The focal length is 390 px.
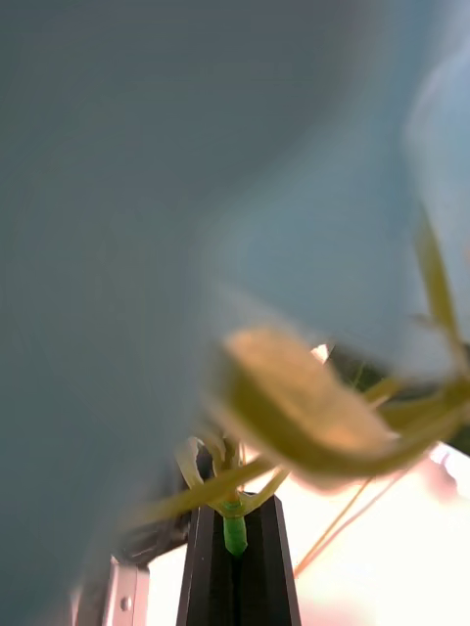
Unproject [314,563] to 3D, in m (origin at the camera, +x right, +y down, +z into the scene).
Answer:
(0.080, 0.235, 0.358)

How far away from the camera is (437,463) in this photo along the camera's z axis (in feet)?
1.111

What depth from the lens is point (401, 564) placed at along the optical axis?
313 mm

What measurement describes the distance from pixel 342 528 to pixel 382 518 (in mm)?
41

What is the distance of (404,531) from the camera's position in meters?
0.325

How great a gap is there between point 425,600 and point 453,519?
2.49 inches

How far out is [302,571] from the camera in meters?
0.362

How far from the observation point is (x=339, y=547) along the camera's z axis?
35.2 cm

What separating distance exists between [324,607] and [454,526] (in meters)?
0.133

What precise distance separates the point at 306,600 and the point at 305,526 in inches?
2.38

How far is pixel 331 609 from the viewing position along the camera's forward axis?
0.328 metres

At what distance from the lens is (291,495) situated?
415mm

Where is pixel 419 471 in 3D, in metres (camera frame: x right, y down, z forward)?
(0.171, 0.142, 0.344)

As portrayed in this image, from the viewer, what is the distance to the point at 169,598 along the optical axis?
444 mm

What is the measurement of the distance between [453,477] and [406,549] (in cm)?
7.2

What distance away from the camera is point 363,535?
34.5 cm

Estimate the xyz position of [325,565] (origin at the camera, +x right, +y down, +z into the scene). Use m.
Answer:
(0.088, 0.233, 0.351)
